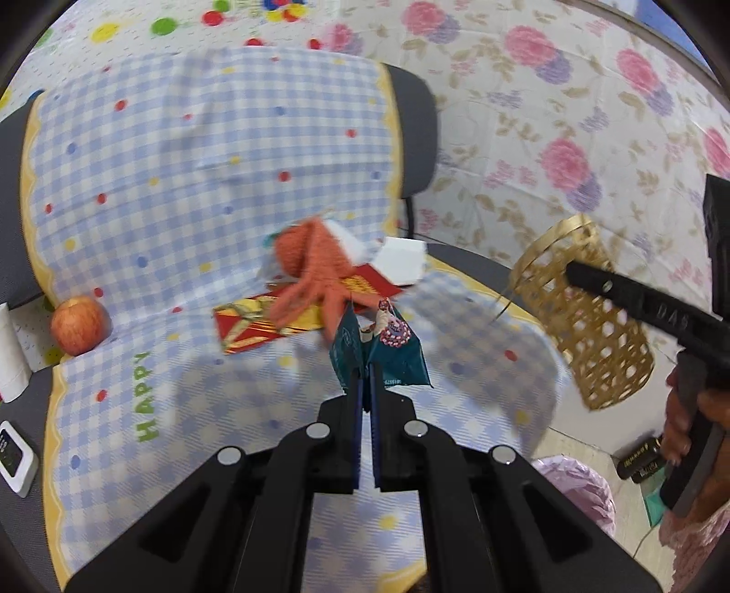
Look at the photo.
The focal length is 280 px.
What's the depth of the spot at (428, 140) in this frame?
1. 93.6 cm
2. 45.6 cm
2
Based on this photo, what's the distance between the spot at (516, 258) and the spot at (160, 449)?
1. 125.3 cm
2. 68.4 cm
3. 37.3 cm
2
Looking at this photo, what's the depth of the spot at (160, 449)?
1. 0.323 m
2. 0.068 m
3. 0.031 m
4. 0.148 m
4
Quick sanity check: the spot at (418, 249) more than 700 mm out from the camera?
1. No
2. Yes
1
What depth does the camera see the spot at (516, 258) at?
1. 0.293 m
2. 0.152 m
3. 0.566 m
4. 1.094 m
3
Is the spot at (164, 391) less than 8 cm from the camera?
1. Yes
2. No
2
